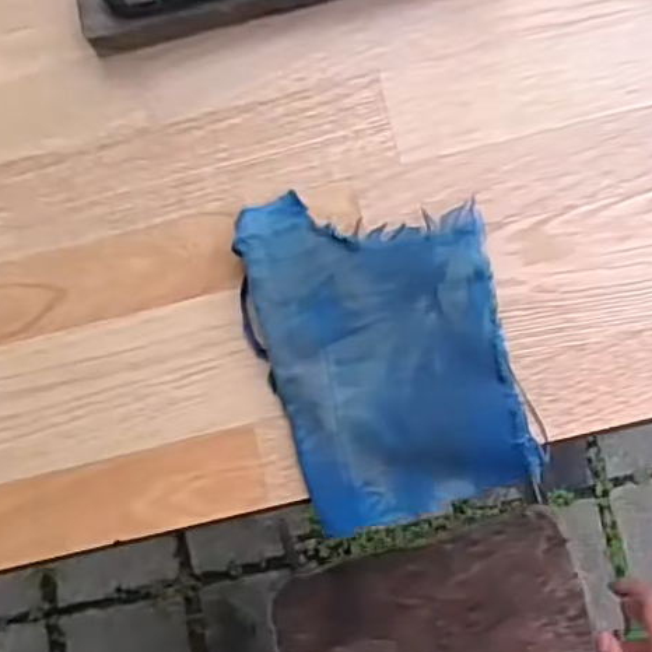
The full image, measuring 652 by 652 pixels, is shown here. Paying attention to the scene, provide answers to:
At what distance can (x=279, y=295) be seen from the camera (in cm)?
52.9

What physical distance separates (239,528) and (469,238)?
0.860 m

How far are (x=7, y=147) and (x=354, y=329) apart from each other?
0.291 meters

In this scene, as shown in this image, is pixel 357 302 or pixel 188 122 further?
pixel 188 122

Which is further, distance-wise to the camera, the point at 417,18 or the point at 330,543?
the point at 330,543

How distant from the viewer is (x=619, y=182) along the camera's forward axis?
1.789 feet

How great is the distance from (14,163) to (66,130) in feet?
0.142

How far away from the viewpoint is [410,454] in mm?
525

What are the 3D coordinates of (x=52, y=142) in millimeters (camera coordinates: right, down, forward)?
(-195, -131, 608)

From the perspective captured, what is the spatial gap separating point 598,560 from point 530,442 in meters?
0.799

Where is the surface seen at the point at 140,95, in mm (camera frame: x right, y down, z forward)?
(-133, -166, 613)

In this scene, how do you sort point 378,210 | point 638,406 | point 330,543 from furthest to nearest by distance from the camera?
point 330,543, point 378,210, point 638,406

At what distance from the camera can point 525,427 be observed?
50.1cm

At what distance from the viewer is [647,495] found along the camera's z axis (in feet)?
3.967

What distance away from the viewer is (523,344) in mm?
534

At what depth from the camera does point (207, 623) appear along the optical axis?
1274 mm

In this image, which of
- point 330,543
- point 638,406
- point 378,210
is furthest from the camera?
point 330,543

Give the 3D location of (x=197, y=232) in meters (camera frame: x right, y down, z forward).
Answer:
(-0.087, -0.064, 0.576)

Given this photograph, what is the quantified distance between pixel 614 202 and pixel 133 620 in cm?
104.4

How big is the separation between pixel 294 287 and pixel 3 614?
1.025 m

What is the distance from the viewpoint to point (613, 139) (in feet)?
1.809

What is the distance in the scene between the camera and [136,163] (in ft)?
1.946
